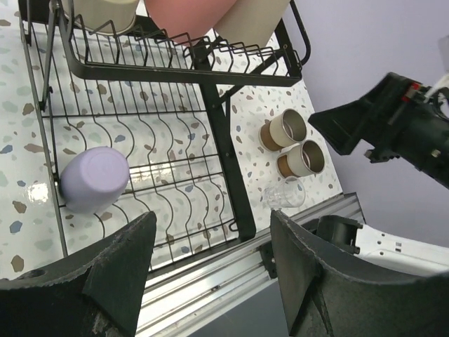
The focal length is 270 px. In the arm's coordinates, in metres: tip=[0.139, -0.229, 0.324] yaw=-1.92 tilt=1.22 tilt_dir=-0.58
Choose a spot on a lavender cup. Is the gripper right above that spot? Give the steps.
Lavender cup: at (95, 179)
Spot straight below the gripper: (104, 242)
Error right in the picture ≈ -0.040 m
Error up in the picture ≈ 0.059 m
Picture right, in the arm's axes = (cos(yaw), sin(yaw)) = (cos(-1.92), sin(-1.92)) = (-0.342, -0.940)
Picture up, in the arm's axes = (-sin(yaw), cos(yaw)) = (0.940, -0.342)
Move = error right * picture right + error up * picture up = -0.040 * (-0.342, -0.940) + 0.059 * (0.940, -0.342) = (0.069, 0.017) m
New position = tip + move = (0.139, -0.229) + (0.069, 0.017) = (0.208, -0.212) m
Distance to move = sqrt(0.069^2 + 0.017^2) = 0.071 m
Lined up (within 0.02 m)? 0.071 >= 0.02, so no
